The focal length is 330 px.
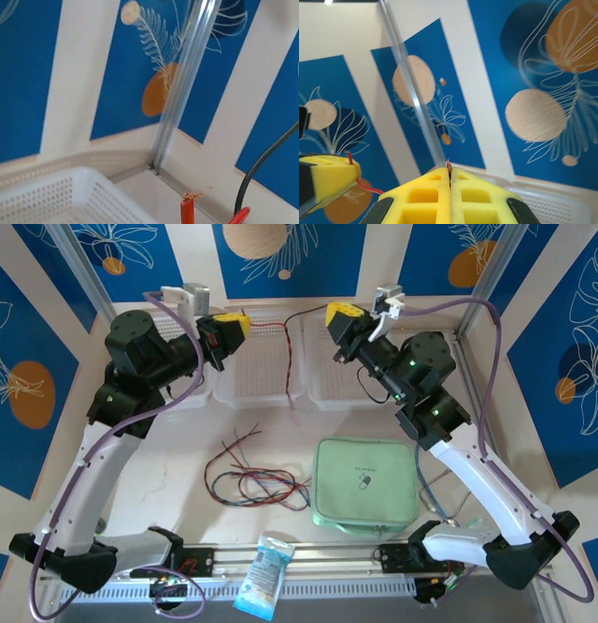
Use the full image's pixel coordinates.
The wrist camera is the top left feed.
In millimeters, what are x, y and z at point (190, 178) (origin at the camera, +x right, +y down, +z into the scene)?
(124, 197, 977)

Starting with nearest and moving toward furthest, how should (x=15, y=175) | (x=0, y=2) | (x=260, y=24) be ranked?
(x=0, y=2) < (x=15, y=175) < (x=260, y=24)

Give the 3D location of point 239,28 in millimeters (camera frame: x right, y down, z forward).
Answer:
(223, -205, 806)

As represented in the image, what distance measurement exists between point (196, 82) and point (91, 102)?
315 millimetres

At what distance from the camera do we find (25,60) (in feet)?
1.912

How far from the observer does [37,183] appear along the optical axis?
658 millimetres

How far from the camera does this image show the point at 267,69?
77.4 centimetres

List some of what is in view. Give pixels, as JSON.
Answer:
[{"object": "red cable", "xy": [189, 218]}, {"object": "black cable", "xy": [264, 154]}]

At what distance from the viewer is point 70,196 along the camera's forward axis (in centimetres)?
73.0

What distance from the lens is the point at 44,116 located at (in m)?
0.669

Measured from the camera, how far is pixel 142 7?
70.8 centimetres

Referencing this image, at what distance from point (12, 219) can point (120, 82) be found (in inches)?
14.07

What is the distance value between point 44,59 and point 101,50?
12.3 centimetres

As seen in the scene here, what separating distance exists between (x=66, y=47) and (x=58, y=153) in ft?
0.804

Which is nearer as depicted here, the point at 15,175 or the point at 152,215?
the point at 15,175

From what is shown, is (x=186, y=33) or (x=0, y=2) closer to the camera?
(x=0, y=2)

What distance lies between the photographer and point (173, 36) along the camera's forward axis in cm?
82.7

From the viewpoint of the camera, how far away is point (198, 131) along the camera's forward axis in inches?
36.81
